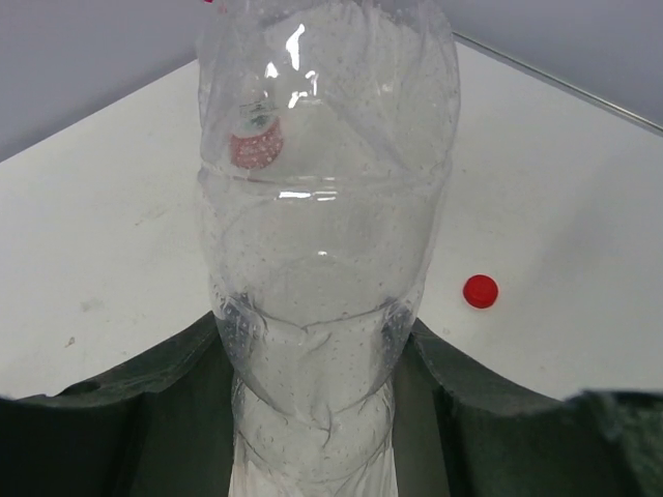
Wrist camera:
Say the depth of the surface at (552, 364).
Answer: 0.40 metres
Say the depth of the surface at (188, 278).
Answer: 0.45 metres
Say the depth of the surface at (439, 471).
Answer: 0.07 metres
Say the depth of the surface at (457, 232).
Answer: 0.48 metres
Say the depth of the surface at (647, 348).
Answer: 0.40 metres
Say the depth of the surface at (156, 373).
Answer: 0.08 metres
